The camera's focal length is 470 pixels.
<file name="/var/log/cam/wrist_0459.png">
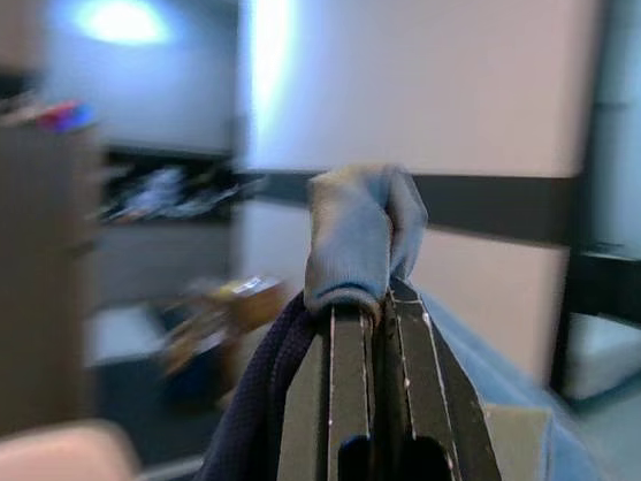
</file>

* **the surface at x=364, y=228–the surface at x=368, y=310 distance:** 0.021 meters
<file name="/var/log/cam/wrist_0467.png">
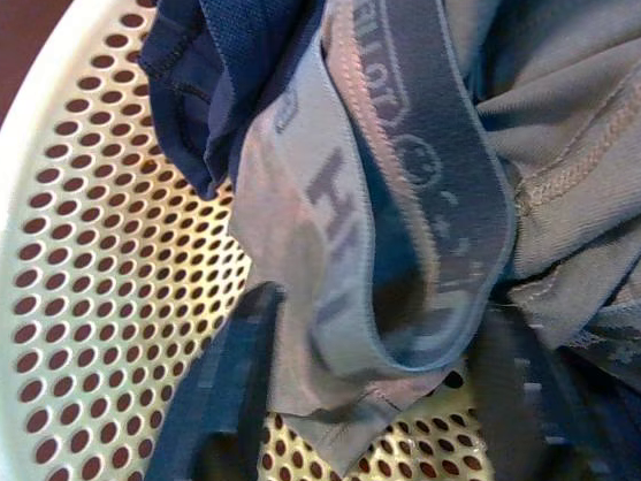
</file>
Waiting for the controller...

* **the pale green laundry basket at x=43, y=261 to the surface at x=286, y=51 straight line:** 0.127 meters
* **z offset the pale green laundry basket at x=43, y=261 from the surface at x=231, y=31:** 0.055 meters
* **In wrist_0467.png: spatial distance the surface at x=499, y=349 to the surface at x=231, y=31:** 0.109 meters
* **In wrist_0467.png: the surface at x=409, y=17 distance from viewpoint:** 0.085 meters
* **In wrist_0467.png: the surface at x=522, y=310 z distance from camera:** 0.090 meters
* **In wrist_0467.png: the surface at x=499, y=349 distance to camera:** 0.086 meters
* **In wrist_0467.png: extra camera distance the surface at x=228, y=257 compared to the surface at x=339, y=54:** 0.146 meters
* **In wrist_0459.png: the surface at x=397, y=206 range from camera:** 0.126 meters
